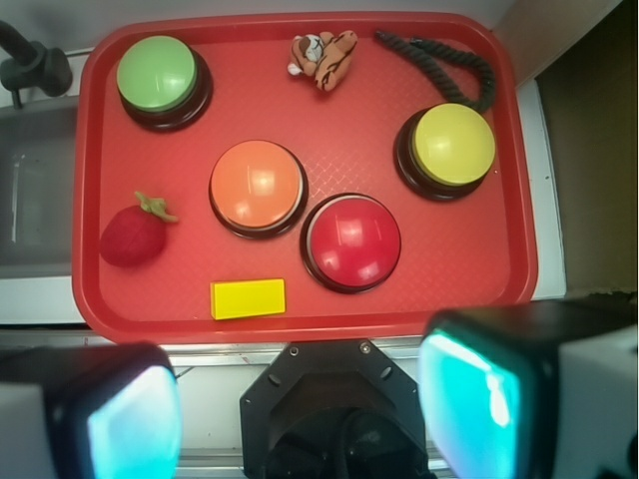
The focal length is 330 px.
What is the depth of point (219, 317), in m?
0.266
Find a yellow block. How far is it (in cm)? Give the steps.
Pixel: (248, 298)
Edge pixels: (210, 301), (285, 297)
Span in the image = √((285 − 210)² + (301 − 297)²) = 75 px
True span ≈ 6.3 cm
Depth = focal length × true span ÷ span in the image = 330 × 6.3 ÷ 75 = 27.7 cm
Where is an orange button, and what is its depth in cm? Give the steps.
Pixel: (258, 185)
Edge pixels: (258, 141), (258, 237)
Span in the image = 237 − 141 = 96 px
True span ≈ 7.8 cm
Depth = focal length × true span ÷ span in the image = 330 × 7.8 ÷ 96 = 26.8 cm
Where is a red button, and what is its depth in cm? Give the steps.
Pixel: (351, 239)
Edge pixels: (322, 204), (381, 283)
Span in the image = √((381 − 322)² + (283 − 204)²) = 99 px
True span ≈ 8.2 cm
Depth = focal length × true span ÷ span in the image = 330 × 8.2 ÷ 99 = 27.3 cm
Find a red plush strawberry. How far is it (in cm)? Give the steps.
Pixel: (133, 236)
Edge pixels: (110, 263), (165, 204)
Span in the image = √((165 − 110)² + (263 − 204)²) = 81 px
True span ≈ 6.7 cm
Depth = focal length × true span ÷ span in the image = 330 × 6.7 ÷ 81 = 27.3 cm
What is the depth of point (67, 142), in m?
0.353
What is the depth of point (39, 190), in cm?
35.3
